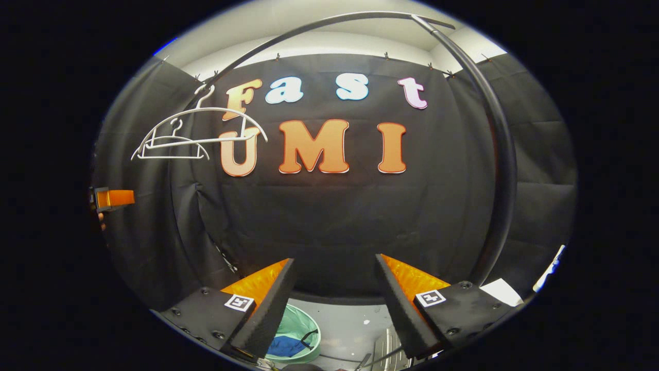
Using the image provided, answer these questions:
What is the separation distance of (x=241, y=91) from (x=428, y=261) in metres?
1.846

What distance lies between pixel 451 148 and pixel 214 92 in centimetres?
167.0

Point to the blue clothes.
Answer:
[285,346]

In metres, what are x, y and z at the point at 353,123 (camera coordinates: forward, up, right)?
(0.832, 0.408, 0.122)

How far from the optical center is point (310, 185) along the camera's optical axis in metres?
0.870

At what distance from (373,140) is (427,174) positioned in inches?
15.03

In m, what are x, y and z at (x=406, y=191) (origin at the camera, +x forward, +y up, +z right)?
(0.855, -0.015, 0.419)

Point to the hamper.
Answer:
[299,330]

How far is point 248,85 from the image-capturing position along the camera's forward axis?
802 millimetres

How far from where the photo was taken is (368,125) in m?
0.829

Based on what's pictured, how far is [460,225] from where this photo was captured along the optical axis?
0.841 m

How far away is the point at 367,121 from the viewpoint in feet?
2.713

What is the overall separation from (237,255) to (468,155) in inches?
70.10

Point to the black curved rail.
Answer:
[499, 134]

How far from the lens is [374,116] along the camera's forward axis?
0.821m

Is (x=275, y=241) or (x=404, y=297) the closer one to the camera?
(x=404, y=297)

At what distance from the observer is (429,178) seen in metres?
0.835

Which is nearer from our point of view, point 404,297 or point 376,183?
point 404,297

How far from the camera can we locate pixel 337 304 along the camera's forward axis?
106.9 cm
